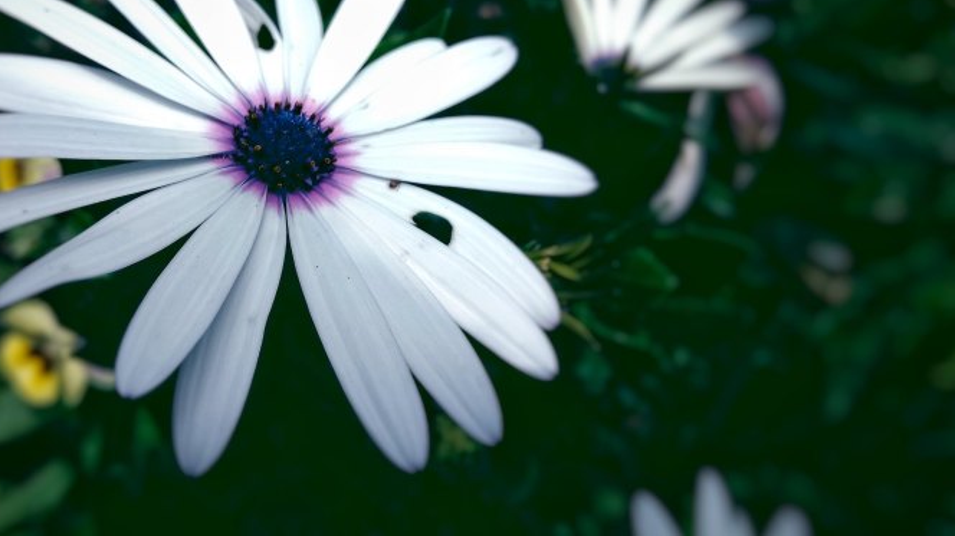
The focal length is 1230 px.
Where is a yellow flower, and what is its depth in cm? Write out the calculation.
Position in the image: (43, 358)
Edge pixels: (2, 312), (81, 400)
Size in the image = √((81 − 2)² + (400 − 312)²) = 118 px
True size ≈ 1.6 cm
Distance from the camera = focal length × true size / size in the image = 1230 × 1.6 / 118 = 16.7 cm
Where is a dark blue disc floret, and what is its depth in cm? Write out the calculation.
Position in the image: (284, 147)
Edge pixels: (235, 130), (334, 164)
Size in the image = √((334 − 235)² + (164 − 130)²) = 105 px
True size ≈ 1.1 cm
Distance from the camera = focal length × true size / size in the image = 1230 × 1.1 / 105 = 12.9 cm
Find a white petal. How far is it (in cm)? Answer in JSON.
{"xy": [55, 140], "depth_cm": 11.1}
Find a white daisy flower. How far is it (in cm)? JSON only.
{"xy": [265, 187], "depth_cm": 12.4}
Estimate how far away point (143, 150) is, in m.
0.116
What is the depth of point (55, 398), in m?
0.169
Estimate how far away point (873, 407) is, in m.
0.234
